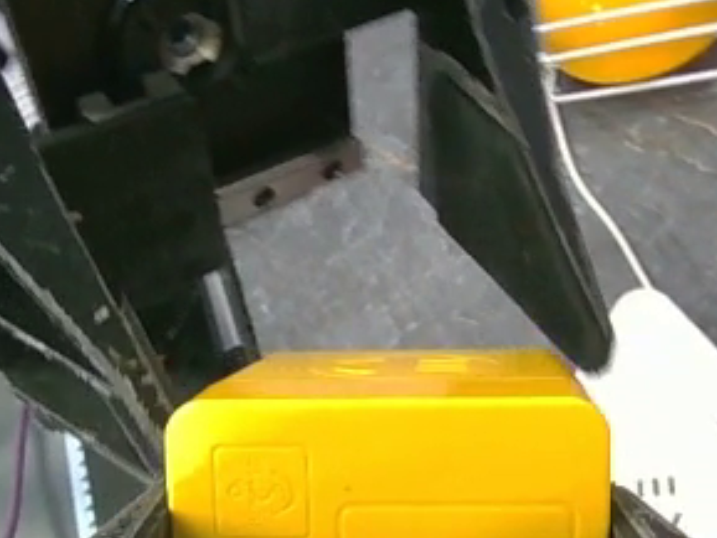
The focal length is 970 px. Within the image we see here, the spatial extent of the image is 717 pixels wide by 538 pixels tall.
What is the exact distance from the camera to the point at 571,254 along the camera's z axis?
0.681 ft

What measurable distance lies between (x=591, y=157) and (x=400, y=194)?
0.375 feet

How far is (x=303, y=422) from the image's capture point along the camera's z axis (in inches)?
4.97

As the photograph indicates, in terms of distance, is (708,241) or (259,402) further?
(708,241)

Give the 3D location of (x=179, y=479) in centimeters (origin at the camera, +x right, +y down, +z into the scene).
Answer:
(-2.4, 2.8, 12.8)

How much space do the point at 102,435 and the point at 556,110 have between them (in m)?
0.408

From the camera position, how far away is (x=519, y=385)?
0.136 metres

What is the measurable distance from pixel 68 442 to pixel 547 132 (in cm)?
46.5

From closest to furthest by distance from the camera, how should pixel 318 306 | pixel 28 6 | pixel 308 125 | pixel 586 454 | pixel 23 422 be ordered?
pixel 586 454 → pixel 28 6 → pixel 308 125 → pixel 318 306 → pixel 23 422

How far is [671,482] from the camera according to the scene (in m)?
0.380

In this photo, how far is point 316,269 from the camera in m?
0.579

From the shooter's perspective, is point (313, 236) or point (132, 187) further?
point (313, 236)

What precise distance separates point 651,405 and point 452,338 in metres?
0.137

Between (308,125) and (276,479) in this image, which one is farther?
(308,125)

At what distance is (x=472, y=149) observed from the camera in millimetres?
224

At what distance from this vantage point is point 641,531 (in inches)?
4.65

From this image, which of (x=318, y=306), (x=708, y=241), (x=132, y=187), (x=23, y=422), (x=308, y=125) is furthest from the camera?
(x=23, y=422)

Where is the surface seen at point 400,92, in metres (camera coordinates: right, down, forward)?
(0.027, -0.109, 0.623)

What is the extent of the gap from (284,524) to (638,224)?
1.322 feet

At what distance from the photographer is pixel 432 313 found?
524 millimetres

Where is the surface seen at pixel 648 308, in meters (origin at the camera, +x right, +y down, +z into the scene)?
(0.125, 0.017, 0.411)

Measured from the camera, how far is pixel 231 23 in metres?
0.221

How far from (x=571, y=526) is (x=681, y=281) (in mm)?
369
